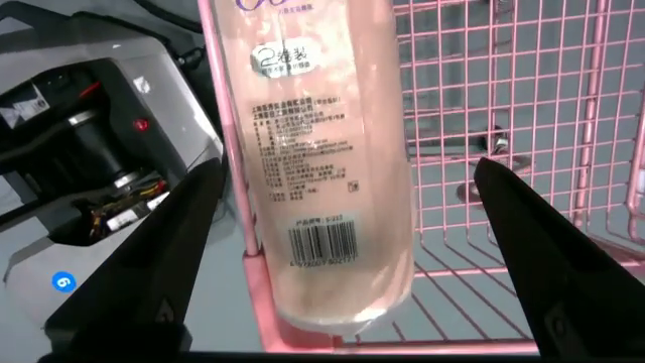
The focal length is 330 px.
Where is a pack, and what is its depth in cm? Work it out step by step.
Pixel: (312, 202)
Opposite edges: (246, 173), (405, 143)
Span in pixels = √((405 - 246)² + (173 - 143)²) = 162 px
Actual span ≈ 7.6 cm
Depth = focal length · actual span / span in pixels = 330 · 7.6 / 162 = 15.5 cm
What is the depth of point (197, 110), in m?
0.62
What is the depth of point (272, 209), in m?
0.15
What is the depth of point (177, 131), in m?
0.63
